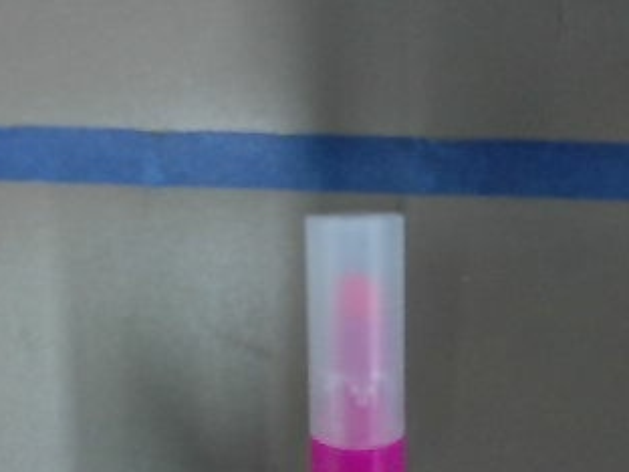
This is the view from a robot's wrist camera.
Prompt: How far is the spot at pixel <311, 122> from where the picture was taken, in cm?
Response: Looks like 16.7 cm.

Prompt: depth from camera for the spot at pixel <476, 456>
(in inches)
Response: It's about 6.8 in away.

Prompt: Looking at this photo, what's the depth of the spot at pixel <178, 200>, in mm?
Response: Close to 168 mm.

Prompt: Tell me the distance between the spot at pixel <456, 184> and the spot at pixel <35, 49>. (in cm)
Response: It's about 7.8 cm.

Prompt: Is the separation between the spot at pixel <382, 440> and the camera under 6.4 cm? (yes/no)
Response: no

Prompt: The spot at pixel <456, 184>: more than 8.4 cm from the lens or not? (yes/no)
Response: yes

